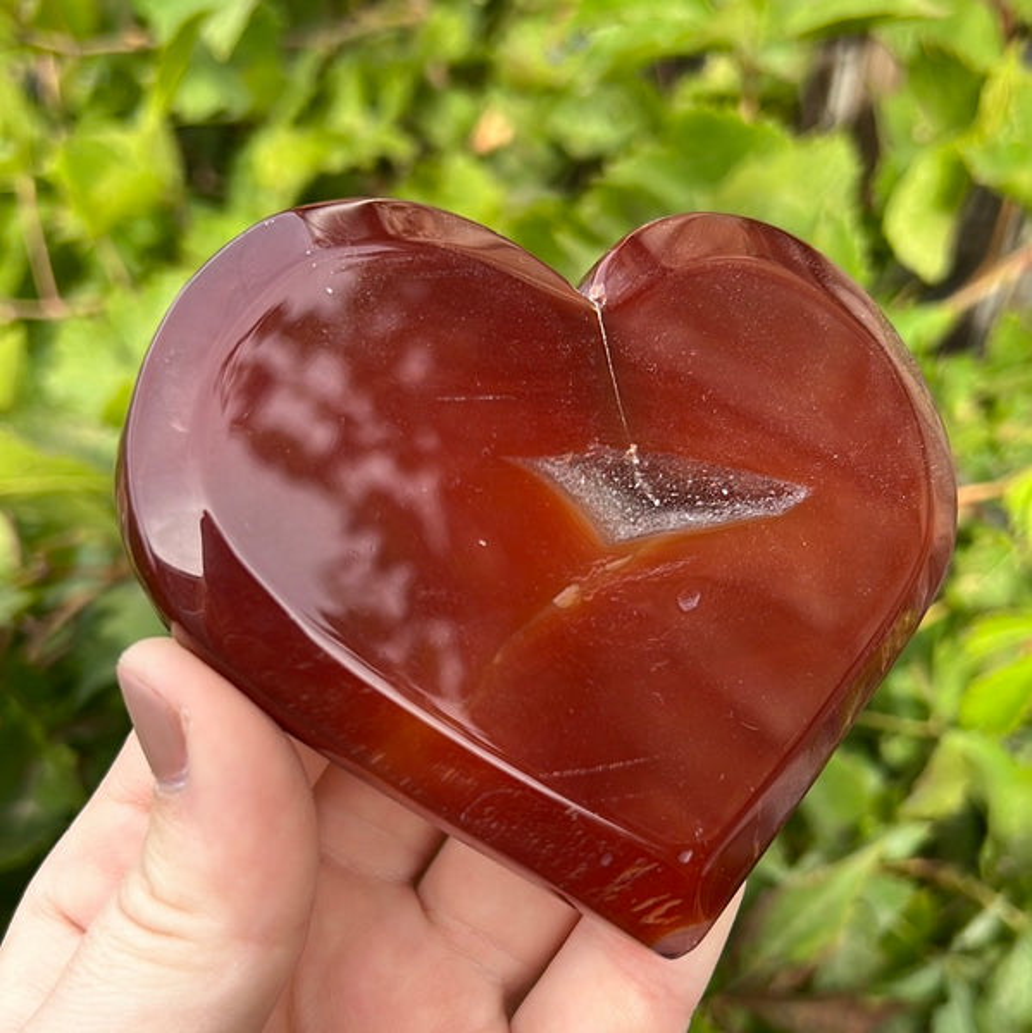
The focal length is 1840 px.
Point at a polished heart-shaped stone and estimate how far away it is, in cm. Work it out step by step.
Location: (547, 531)
Endpoints: (140, 393), (898, 648)
Size in pixels = sqrt((898 - 140)^2 + (648 - 393)^2) = 800 px
Real size: about 9.5 cm
Depth = focal length * real size / size in pixels = 1840 * 9.5 / 800 = 21.9 cm
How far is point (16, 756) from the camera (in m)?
0.293
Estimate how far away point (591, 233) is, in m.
0.311
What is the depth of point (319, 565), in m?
0.211
